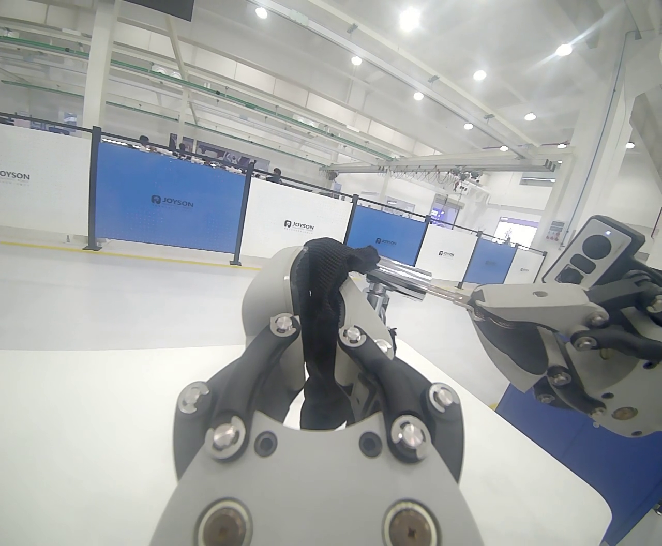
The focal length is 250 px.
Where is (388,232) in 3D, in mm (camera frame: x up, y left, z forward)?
(615, -1010, 3735)

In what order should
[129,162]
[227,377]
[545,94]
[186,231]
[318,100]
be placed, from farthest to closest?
[318,100]
[545,94]
[186,231]
[129,162]
[227,377]

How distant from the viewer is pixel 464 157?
5.558 m

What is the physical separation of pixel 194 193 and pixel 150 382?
2.685 m

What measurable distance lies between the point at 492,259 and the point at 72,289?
18.461 ft

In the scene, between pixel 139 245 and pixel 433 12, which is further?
pixel 433 12

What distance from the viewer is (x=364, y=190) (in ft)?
20.268

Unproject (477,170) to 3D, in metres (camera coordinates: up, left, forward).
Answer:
(2.435, -3.725, 5.743)

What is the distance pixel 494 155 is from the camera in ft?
17.012

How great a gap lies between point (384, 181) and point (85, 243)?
228.04 inches

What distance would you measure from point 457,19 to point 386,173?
123.89 inches

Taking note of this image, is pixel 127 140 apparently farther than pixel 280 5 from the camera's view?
No

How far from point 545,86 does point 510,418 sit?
5.687m

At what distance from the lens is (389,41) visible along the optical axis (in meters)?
3.573

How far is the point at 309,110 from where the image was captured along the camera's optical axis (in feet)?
18.751

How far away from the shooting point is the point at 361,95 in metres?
5.267

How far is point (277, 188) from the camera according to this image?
2980 millimetres

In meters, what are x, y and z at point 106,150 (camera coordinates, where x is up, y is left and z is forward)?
(1.162, 2.045, 2.215)

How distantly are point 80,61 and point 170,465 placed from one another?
5.955 m

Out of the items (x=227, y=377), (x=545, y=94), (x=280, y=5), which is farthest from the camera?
(x=545, y=94)

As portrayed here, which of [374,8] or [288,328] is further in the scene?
[374,8]

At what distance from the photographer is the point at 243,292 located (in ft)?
7.880

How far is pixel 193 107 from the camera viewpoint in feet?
17.419
